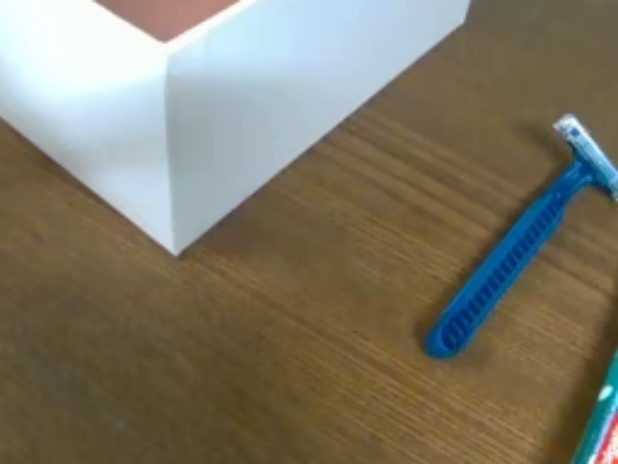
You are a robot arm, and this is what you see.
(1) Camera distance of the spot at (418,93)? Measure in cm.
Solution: 34.3 cm.
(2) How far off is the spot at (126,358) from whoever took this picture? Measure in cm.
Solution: 25.1 cm.
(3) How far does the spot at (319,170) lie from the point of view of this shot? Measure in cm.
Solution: 31.0 cm.
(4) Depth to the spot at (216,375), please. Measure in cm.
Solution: 25.1 cm.
